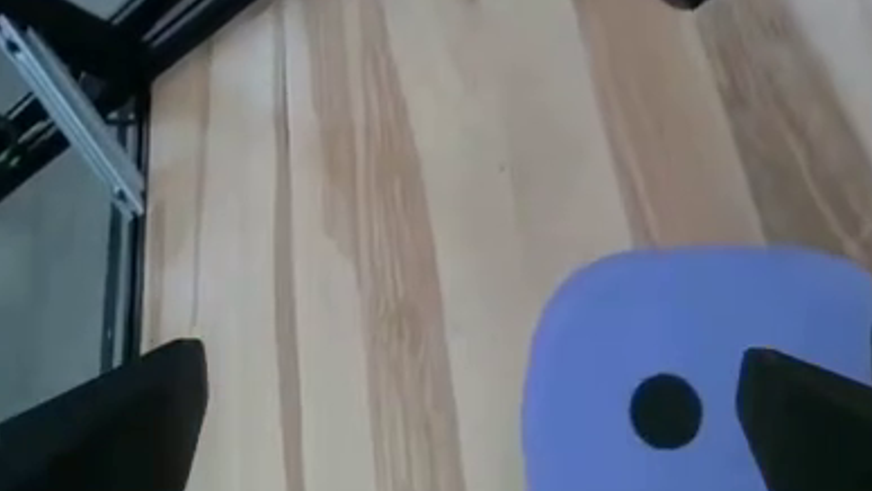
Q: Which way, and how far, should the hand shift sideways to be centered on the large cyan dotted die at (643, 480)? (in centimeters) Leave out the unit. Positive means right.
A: +4
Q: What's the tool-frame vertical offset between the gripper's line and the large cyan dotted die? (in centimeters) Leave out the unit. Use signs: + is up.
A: -5
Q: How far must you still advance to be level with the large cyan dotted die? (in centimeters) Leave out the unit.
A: 4
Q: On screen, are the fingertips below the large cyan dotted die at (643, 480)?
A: no
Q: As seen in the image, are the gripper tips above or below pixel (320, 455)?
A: above
